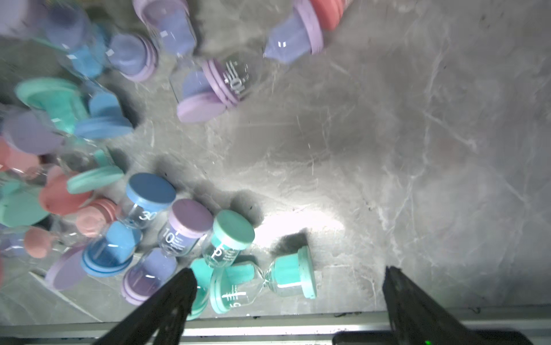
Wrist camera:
**Tell me if the point at x=337, y=45 is beyond 430 mm from the camera.
Options: Yes | No**
No

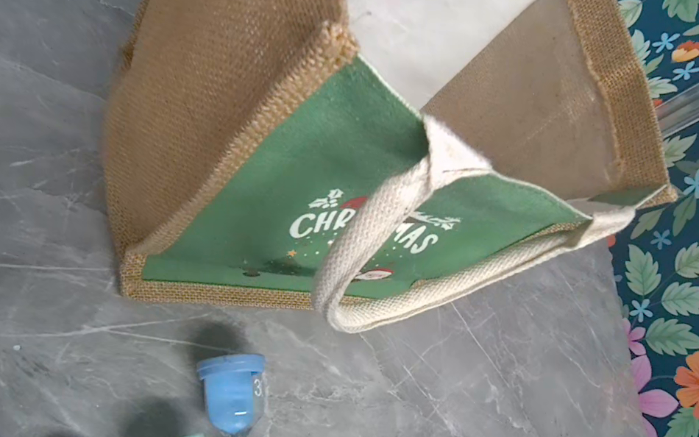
**Tell me if the point at x=167, y=82 is beyond 400 mm from the camera.
Options: No | Yes**
No

